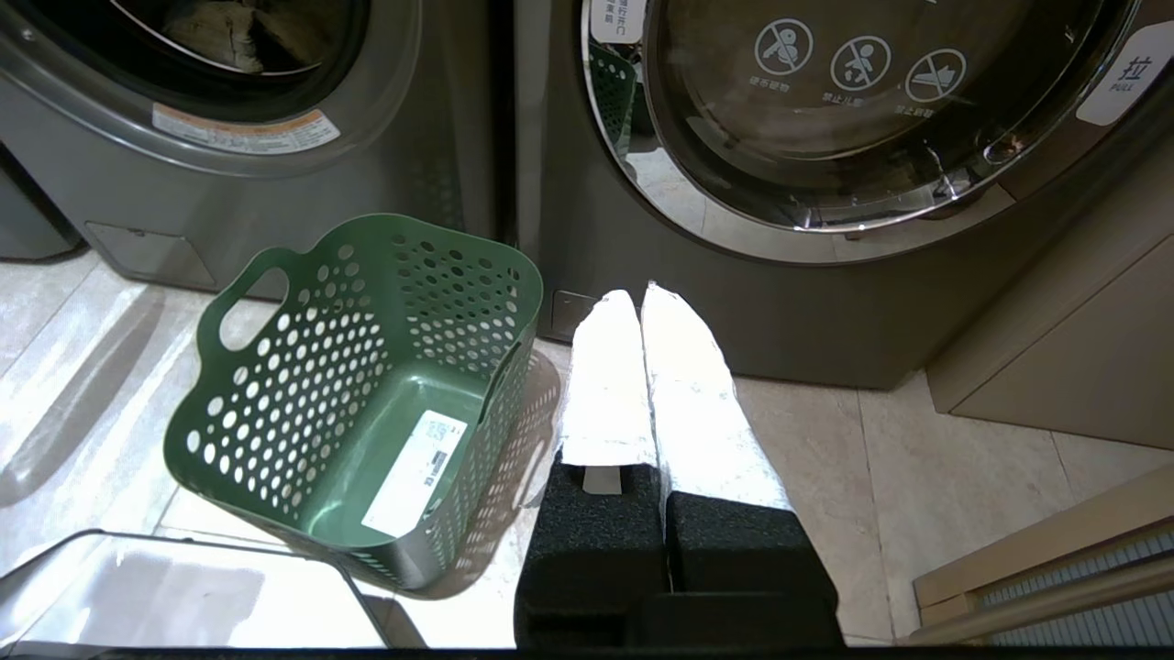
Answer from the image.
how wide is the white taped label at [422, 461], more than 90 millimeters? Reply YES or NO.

NO.

